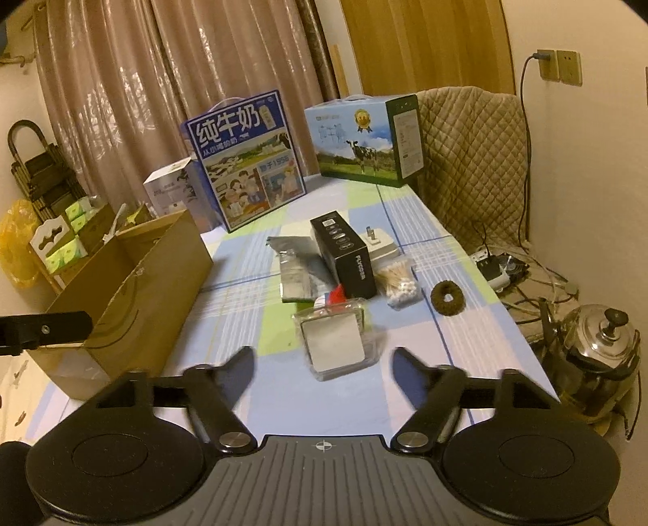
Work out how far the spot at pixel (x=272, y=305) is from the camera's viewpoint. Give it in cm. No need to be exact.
44 cm.
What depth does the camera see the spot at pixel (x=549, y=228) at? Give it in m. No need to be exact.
It's 0.75 m away.
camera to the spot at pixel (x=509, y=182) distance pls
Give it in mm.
It's about 789 mm away.
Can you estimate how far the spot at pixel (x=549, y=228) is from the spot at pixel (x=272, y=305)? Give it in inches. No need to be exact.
34 in or so.
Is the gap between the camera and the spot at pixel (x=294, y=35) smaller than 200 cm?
yes
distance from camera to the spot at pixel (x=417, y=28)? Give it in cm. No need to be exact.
The spot at pixel (x=417, y=28) sits about 59 cm away.
